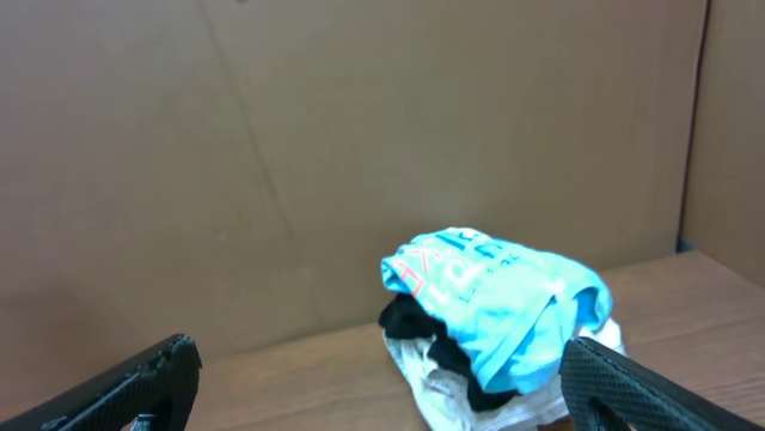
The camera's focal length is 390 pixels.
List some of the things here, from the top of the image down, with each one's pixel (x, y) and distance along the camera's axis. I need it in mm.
light blue cloth: [513, 309]; 425 mm
black cloth: [403, 319]; 525 mm
white cloth: [439, 394]; 460 mm

